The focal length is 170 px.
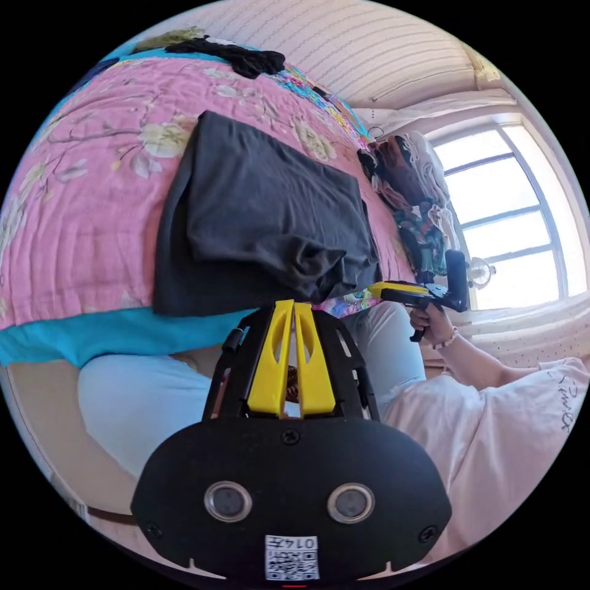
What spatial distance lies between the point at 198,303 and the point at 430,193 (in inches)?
33.91

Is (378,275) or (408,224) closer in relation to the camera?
(378,275)

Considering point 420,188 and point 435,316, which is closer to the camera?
point 435,316

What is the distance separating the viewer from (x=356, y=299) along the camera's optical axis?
0.40 meters

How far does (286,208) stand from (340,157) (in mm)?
417

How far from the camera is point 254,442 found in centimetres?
4.3

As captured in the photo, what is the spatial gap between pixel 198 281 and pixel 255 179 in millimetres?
147

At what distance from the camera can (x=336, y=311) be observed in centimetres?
38.3

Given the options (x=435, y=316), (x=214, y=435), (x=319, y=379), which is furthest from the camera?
(x=435, y=316)

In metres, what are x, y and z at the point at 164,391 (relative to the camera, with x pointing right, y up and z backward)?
(-0.131, -0.089, -0.126)

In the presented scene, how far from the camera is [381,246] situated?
456mm

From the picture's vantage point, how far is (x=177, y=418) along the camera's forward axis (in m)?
0.11

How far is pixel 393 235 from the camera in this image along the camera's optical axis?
571 mm

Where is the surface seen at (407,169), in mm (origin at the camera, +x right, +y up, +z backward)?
(400, 477, -437)

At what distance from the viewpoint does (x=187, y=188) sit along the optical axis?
13.2 cm

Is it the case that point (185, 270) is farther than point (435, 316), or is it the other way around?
point (435, 316)

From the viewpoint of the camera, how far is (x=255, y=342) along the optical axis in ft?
0.28

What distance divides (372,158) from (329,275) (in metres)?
0.66

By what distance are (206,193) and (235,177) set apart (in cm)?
4.4

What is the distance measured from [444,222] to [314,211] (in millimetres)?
671

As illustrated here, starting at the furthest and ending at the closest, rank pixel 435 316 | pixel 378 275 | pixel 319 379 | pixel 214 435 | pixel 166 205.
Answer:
pixel 378 275 → pixel 435 316 → pixel 166 205 → pixel 319 379 → pixel 214 435

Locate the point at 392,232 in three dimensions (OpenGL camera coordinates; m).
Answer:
(0.365, 0.264, -0.575)

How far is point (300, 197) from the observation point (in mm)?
248
